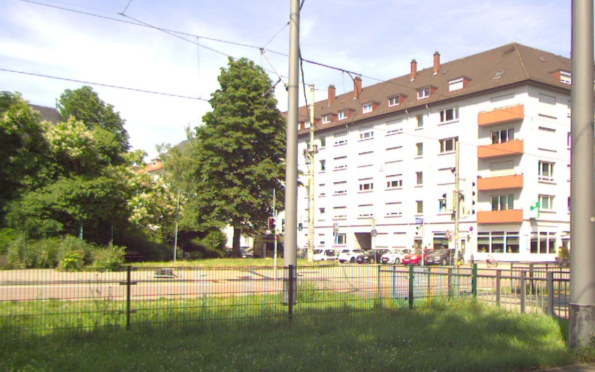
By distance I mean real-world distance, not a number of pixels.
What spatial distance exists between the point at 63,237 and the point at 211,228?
24350 millimetres

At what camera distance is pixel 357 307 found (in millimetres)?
10167

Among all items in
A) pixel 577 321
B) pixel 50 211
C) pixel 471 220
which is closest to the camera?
pixel 577 321

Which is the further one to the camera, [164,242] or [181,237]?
[181,237]

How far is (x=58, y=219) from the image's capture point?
3186 cm

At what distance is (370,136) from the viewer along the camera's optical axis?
194 ft

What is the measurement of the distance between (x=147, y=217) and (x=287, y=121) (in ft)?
71.5

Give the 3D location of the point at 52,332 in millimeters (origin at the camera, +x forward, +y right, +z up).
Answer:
(7561, -3485, -2022)

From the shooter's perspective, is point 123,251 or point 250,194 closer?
point 123,251

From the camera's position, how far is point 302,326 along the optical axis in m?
8.41

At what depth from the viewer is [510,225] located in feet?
147

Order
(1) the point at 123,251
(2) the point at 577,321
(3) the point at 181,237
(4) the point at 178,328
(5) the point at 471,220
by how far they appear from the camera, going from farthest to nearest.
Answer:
1. (5) the point at 471,220
2. (3) the point at 181,237
3. (1) the point at 123,251
4. (4) the point at 178,328
5. (2) the point at 577,321

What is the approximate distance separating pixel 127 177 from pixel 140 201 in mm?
1591

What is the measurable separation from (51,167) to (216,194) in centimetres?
1554

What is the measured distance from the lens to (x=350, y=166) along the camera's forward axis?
201 ft

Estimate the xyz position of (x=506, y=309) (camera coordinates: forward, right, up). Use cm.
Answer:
(985, 411, -232)

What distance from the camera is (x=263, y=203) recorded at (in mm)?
43633

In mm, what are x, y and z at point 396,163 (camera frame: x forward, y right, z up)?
(55694, 10595, 2258)

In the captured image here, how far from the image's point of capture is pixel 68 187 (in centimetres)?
3056

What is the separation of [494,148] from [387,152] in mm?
13666

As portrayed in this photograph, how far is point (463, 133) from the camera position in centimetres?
4939

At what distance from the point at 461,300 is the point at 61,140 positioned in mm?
25754

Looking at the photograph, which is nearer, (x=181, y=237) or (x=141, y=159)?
(x=141, y=159)
